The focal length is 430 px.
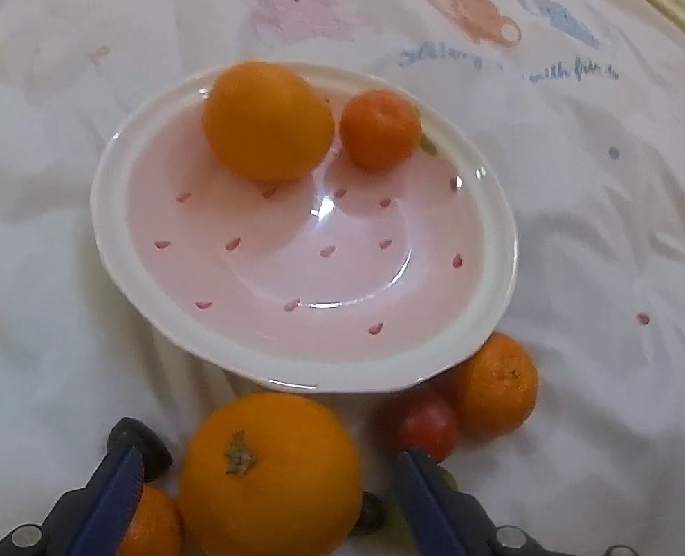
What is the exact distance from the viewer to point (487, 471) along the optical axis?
0.164m

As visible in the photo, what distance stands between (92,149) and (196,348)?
0.133 metres

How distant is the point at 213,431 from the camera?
12.0 cm

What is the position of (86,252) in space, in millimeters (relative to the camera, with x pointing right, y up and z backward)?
(-111, 15, -164)

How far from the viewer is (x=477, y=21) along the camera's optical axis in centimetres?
33.7

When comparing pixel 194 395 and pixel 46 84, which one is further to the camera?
pixel 46 84

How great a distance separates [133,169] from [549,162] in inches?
9.87

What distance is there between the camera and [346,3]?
31.2cm

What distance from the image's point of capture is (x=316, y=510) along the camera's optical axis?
110 mm

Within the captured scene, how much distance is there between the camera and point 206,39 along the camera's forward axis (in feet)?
0.814

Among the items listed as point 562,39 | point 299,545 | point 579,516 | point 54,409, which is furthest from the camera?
point 562,39

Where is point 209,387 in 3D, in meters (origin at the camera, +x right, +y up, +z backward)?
(-0.050, -0.042, -0.153)

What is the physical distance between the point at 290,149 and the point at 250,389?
0.105 meters

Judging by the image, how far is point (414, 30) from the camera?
291 mm

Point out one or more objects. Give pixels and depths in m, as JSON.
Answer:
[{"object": "small mandarin", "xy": [148, 541], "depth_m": 0.099}, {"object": "pink strawberry-patterned plate", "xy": [110, 202], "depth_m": 0.162}, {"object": "red tomato", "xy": [428, 427], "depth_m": 0.150}]

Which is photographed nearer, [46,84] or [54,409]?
[54,409]

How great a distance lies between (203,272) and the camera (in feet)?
0.579

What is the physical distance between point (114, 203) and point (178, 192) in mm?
37
